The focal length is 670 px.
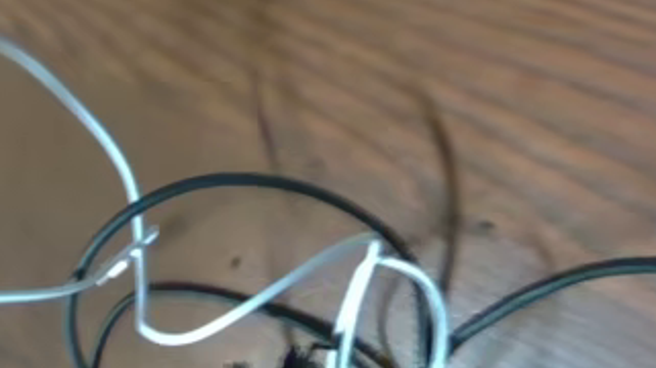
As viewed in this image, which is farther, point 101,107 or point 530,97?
point 101,107

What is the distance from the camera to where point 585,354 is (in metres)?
0.23

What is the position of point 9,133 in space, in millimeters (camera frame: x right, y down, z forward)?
(-206, -32, 408)

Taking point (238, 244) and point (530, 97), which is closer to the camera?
point (530, 97)

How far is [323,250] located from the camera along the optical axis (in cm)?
28.4

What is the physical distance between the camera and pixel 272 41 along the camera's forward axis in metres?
0.30

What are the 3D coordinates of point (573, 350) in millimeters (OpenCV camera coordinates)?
(81, 56, 232)

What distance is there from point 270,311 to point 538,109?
0.14 metres

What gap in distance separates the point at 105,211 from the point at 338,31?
0.17m

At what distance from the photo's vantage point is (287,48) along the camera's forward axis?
30.1cm

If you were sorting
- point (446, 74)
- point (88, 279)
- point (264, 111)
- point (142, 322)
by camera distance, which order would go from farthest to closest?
point (88, 279), point (142, 322), point (264, 111), point (446, 74)

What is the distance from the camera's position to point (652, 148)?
225mm

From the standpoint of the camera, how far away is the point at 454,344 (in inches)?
9.94

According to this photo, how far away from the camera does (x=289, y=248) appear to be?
0.29m

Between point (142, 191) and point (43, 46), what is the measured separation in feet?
0.42

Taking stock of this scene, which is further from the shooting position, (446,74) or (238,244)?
(238,244)

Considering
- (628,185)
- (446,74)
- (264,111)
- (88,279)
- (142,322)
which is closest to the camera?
(628,185)

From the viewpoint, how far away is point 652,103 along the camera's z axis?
22.6cm

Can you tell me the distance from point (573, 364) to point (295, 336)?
0.11 m

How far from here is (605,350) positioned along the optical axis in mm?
227

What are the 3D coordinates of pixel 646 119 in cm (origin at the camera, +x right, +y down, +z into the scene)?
(10.2, -2.1, 22.6)

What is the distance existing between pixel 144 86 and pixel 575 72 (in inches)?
8.38
